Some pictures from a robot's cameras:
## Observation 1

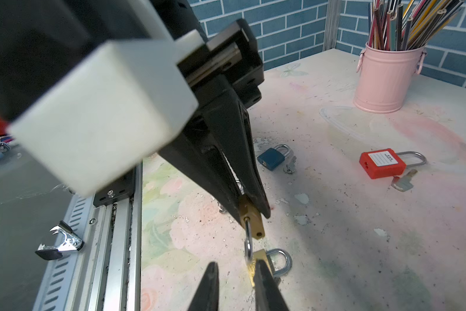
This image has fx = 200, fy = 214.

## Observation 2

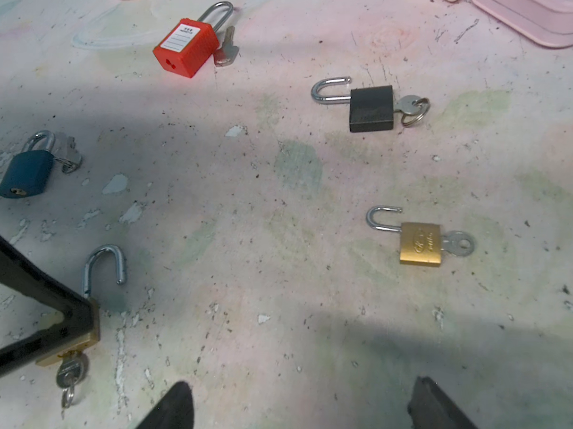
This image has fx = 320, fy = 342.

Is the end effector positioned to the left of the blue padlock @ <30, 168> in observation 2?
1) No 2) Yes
1)
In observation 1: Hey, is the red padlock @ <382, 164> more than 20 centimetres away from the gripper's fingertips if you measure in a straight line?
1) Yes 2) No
1)
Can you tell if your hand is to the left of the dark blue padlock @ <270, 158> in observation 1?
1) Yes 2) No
1)
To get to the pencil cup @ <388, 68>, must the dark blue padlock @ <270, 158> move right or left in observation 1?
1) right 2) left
1)
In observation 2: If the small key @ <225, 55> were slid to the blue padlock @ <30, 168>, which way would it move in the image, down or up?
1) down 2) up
1)
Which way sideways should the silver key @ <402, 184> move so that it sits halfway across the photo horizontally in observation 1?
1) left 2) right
1)
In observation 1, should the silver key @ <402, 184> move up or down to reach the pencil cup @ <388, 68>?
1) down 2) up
2)
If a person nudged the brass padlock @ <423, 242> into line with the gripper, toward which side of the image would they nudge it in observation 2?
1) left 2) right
1)
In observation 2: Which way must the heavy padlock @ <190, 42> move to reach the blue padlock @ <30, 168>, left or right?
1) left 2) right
1)
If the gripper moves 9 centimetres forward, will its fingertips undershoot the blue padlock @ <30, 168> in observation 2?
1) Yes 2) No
1)
